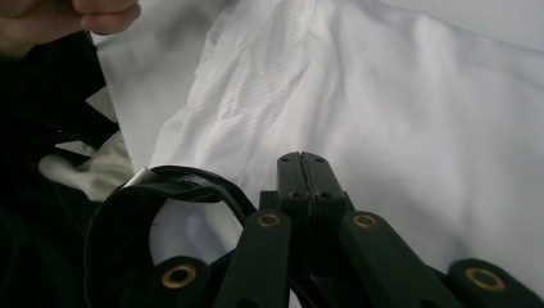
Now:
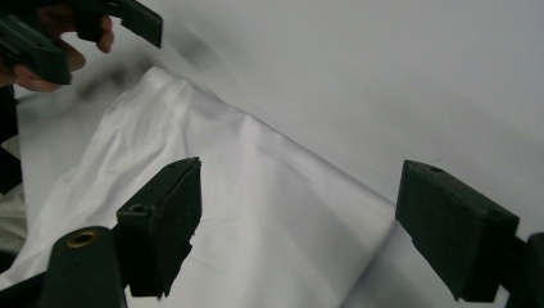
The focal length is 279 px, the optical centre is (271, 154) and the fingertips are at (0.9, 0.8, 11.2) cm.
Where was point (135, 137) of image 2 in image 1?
[268, 59]
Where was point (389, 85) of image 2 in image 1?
out of view
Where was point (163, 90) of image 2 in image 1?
out of view
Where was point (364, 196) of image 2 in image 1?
out of view
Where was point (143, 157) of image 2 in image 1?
[282, 85]
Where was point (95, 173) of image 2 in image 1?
[215, 110]
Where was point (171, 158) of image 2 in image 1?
[320, 77]
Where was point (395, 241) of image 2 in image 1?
out of view
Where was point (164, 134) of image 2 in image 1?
[306, 48]
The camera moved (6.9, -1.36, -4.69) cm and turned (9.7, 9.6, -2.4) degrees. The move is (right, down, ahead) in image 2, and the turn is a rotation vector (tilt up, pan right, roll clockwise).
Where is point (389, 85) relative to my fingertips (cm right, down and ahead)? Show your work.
In image 1: out of view, so can't triangulate
Depth ≈ 17.8 cm
Right of the camera = (x − centre x) × depth / focal length = (389 − 271) × 17.8 / 279 = 7.5 cm
Down from the camera = (y − centre y) × depth / focal length = (85 − 154) × 17.8 / 279 = -4.4 cm
Offset = (right, down, depth) − fingertips = (7.5, -4.4, 17.8) − (0.9, 0.8, 11.2) = (6.6, -5.2, 6.6) cm
If I closed now, would that point be between the fingertips? no
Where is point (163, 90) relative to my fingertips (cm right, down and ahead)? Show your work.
In image 1: out of view, so can't triangulate
Depth ≈ 20.0 cm
Right of the camera = (x − centre x) × depth / focal length = (163 − 271) × 20.0 / 279 = -7.7 cm
Down from the camera = (y − centre y) × depth / focal length = (90 − 154) × 20.0 / 279 = -4.6 cm
Offset = (right, down, depth) − fingertips = (-7.7, -4.6, 20.0) − (0.9, 0.8, 11.2) = (-8.6, -5.4, 8.8) cm
If I closed now, would that point be between the fingertips? no
